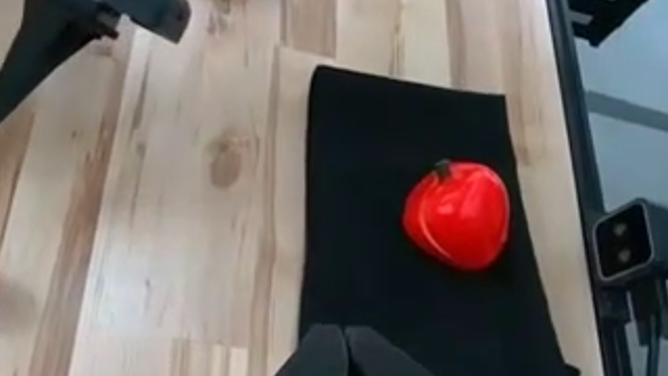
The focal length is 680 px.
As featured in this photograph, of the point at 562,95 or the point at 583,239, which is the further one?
the point at 562,95

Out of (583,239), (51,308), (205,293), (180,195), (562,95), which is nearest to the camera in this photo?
(51,308)

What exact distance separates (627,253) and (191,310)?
0.27 m

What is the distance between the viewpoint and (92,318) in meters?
0.33

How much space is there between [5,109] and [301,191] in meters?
0.17

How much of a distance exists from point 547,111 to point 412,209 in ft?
0.59

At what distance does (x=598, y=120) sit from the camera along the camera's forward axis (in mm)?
1930

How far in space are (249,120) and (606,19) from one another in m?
0.59

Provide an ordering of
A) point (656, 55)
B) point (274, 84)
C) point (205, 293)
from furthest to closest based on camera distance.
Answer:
point (656, 55), point (274, 84), point (205, 293)

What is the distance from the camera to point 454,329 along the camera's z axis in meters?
0.38

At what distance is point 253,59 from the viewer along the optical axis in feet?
1.47

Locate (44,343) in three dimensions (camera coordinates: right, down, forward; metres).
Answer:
(-0.141, 0.075, 0.315)

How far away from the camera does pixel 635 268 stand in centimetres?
42.0

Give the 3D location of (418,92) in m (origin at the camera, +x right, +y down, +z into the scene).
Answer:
(0.054, -0.061, 0.456)

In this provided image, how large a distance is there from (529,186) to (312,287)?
0.19 m

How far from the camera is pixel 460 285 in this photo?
15.59 inches

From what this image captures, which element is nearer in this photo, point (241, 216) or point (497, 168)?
point (241, 216)

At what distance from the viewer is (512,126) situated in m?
0.50

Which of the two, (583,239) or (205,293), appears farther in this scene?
(583,239)

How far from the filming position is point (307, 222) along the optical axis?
399 mm

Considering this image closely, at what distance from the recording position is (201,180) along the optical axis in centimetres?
39.0

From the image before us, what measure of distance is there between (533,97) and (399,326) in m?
0.23

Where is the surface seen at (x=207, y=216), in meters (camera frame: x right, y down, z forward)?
(-0.072, 0.016, 0.380)
